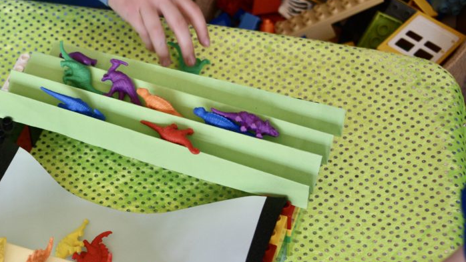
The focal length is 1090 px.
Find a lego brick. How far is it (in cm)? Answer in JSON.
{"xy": [330, 13], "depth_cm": 129.9}
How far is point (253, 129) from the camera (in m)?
0.890
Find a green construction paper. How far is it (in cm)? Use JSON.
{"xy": [146, 147], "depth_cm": 89.8}
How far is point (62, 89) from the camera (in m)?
0.931
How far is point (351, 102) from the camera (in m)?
0.989
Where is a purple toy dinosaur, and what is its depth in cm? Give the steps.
Location: (250, 123)
Endpoints: (211, 108), (278, 134)
Apparent size = sqrt((278 - 211)**2 + (134 - 108)**2) = 72 px
Physical size ~ 5.8 cm
Distance from the camera = focal length * physical size / apparent size = 1090 * 5.8 / 72 = 87.8 cm
